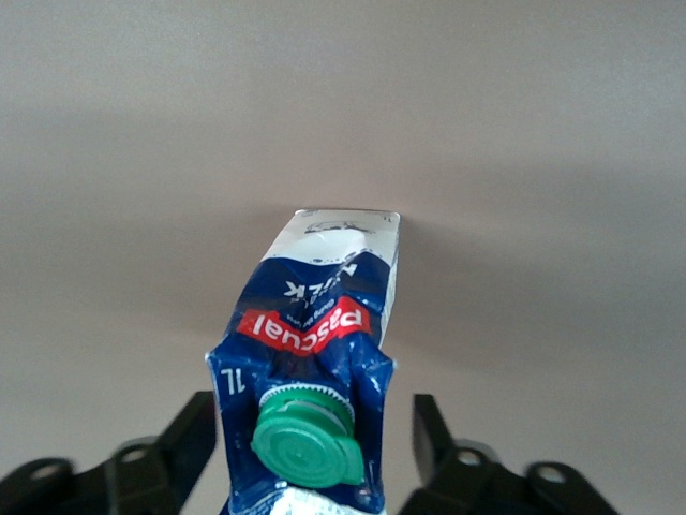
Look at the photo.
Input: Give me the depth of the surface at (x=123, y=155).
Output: 29.3 cm.
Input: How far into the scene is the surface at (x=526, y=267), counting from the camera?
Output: 29.4 cm.
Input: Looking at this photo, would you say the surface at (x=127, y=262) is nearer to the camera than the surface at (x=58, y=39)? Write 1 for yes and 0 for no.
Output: 0
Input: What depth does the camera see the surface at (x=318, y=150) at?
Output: 27.9 cm.
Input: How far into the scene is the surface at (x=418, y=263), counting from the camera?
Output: 30.1 cm.
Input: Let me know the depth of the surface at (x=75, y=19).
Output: 26.5 cm.
